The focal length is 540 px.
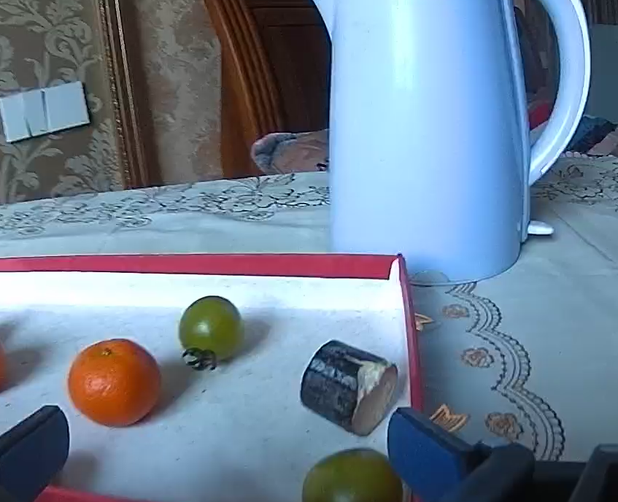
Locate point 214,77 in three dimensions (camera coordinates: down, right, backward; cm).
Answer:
(-42.7, -22.1, -127.5)

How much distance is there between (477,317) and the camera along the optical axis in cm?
31.6

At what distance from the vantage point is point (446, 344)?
291 millimetres

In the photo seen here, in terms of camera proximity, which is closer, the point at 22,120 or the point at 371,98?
the point at 371,98

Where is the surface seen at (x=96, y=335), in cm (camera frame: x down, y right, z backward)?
(5.1, -12.9, -31.1)

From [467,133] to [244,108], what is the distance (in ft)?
3.07

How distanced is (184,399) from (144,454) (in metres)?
0.04

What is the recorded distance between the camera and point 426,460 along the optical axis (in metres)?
0.11

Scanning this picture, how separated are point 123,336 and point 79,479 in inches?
4.71

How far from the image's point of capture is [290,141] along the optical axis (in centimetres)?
120.5

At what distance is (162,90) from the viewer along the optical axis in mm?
1180

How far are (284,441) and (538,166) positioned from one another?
0.28m

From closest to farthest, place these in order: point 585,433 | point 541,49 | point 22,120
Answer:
point 585,433 → point 22,120 → point 541,49

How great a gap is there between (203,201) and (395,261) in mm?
305

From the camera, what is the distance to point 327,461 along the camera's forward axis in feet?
0.57

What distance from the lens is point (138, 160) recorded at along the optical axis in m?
1.13

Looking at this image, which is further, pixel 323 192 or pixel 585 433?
pixel 323 192

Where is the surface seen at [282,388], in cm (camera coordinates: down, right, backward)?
(6.6, -1.2, -25.7)

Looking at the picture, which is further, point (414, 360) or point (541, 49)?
point (541, 49)

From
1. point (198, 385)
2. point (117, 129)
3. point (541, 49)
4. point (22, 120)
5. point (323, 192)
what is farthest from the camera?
point (541, 49)

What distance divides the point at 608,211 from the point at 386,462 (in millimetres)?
423

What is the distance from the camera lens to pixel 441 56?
32.8 cm

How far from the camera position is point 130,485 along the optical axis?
198 millimetres
